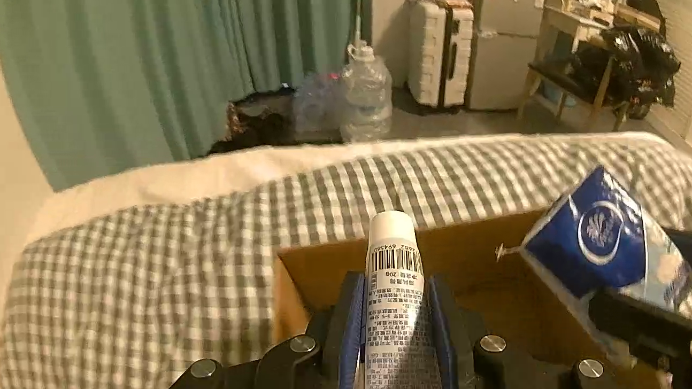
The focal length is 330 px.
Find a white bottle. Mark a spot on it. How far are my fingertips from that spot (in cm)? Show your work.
Where the fingertips would meet: at (395, 283), depth: about 13.1 cm
White bottle: at (367, 83), depth: about 146.1 cm
Forward = object depth - fingertip depth = 146.1 - 13.1 = 133.0 cm
Right of the fingertips: about -13.0 cm
Down from the fingertips: about -56.8 cm
Total distance = sqrt(forward^2 + right^2 + down^2) = sqrt(133.0^2 + (-13.0)^2 + (-56.8)^2) = 145.2 cm
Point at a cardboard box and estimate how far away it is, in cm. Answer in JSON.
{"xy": [519, 309], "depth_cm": 27.6}
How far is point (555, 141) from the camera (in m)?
0.42
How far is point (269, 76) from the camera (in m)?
1.73
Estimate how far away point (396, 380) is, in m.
0.09
